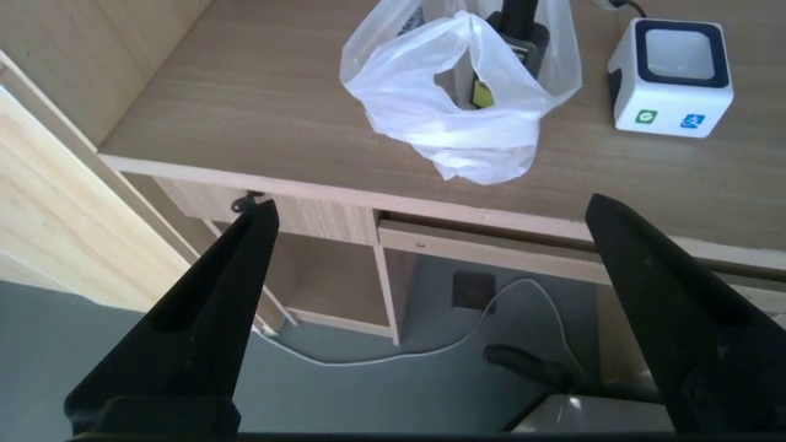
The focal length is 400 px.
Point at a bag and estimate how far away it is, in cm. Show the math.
Location: (479, 141)
Edges: (349, 92), (575, 92)
Size in the image = 575 − 349 = 226 px
Real size ≈ 22.6 cm
Distance = focal length × real size ÷ size in the image = 400 × 22.6 ÷ 226 = 40.0 cm
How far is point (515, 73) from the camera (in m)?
0.336
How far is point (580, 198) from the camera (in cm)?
40.0
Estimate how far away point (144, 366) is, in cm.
7.4
